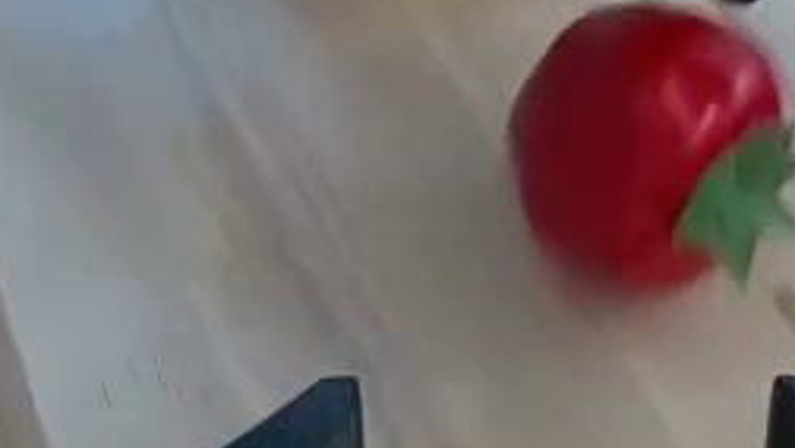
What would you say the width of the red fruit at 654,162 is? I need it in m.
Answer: 0.064
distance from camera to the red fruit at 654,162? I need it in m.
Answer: 0.221
